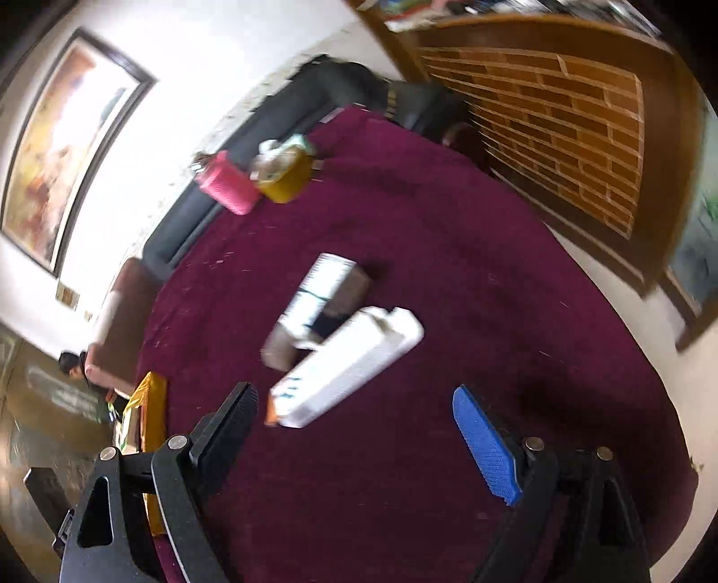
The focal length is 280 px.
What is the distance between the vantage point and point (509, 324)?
156 millimetres

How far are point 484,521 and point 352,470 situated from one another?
99 mm

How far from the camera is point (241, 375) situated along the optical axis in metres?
0.294

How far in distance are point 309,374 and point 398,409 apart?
7.6 centimetres

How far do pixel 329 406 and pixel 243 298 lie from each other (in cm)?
23.4

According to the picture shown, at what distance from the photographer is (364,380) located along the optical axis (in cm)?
20.0

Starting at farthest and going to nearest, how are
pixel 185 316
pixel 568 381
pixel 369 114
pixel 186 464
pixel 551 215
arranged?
pixel 551 215
pixel 185 316
pixel 369 114
pixel 568 381
pixel 186 464

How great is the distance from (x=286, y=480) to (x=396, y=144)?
398 mm

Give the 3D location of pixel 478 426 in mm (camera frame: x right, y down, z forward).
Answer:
(44, 42, 85)

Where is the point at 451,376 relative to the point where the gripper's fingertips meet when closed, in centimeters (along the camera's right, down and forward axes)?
(6.1, 0.7, 3.6)

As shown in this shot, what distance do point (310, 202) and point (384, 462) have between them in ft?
1.155

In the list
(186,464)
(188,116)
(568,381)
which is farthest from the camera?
(188,116)

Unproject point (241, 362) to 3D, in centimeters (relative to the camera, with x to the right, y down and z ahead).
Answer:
(-13.5, 6.4, 30.4)

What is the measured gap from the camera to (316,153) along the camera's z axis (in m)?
0.450

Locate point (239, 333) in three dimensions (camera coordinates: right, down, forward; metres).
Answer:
(-0.150, 0.032, 0.335)

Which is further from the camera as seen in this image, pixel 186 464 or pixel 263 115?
pixel 263 115

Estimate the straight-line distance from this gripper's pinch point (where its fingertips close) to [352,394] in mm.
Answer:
77

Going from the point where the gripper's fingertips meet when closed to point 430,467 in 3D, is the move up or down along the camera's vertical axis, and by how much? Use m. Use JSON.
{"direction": "down", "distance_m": 0.061}

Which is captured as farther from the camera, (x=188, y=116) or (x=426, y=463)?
(x=188, y=116)

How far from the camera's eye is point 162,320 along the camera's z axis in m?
0.618

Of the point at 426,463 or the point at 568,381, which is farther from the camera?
the point at 426,463

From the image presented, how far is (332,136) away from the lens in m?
0.463

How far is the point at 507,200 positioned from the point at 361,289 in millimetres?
151

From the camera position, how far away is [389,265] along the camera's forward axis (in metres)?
0.238

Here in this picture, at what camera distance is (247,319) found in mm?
337

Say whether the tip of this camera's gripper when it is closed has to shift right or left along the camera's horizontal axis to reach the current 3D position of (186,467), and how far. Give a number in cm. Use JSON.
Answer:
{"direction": "left", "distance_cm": 5.1}

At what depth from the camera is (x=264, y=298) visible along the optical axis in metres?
0.336
